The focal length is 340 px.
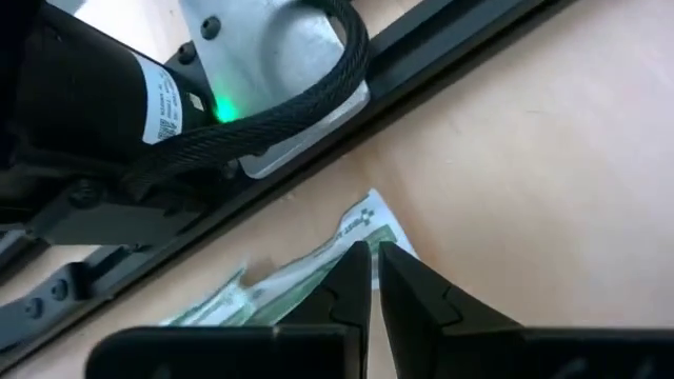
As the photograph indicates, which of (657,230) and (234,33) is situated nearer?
(657,230)

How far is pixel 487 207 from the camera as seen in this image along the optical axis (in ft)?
0.368

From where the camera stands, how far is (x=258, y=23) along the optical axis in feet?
0.421

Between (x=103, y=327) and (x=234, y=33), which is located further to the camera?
(x=103, y=327)

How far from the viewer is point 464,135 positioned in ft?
0.387

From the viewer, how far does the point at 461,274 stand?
11.2cm

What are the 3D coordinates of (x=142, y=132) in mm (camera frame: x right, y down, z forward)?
(-52, -16, 89)

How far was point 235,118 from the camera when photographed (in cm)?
11.7

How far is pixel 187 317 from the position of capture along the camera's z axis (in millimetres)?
150

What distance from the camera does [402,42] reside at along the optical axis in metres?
0.112

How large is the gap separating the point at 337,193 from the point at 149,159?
6.7 centimetres

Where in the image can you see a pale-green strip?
(353,237)

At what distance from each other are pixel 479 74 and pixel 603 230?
0.206 ft

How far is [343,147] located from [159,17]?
0.459 ft

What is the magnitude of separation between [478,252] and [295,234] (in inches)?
2.71

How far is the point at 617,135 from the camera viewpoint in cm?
10.1

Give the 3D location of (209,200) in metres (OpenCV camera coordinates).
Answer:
(-0.043, 0.002, 0.112)

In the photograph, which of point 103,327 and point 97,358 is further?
point 103,327
